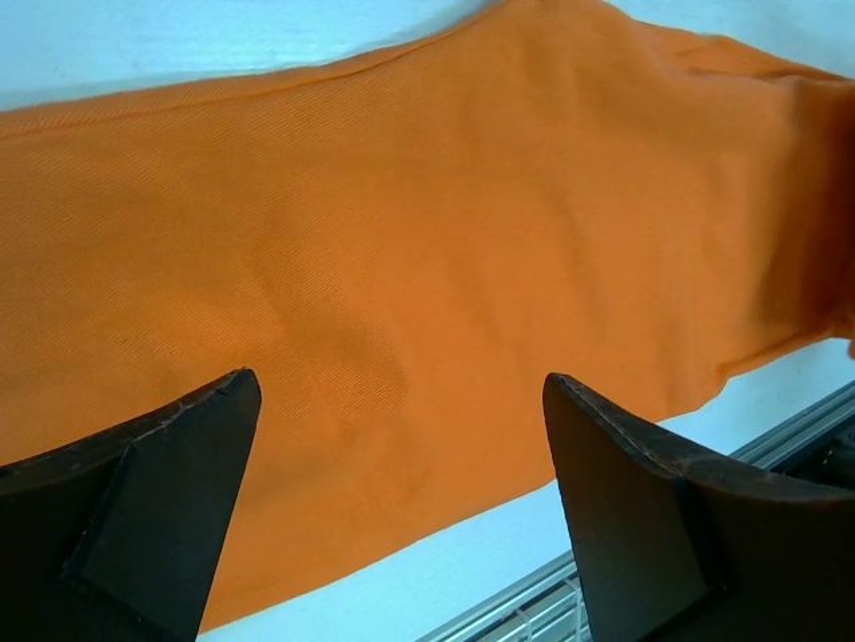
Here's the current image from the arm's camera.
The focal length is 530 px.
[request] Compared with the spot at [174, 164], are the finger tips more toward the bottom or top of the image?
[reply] Bottom.
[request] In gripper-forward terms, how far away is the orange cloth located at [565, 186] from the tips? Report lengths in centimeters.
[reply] About 17.7 centimeters.
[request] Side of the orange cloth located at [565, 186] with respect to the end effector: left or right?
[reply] Right.
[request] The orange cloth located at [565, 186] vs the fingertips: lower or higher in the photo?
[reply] Higher.
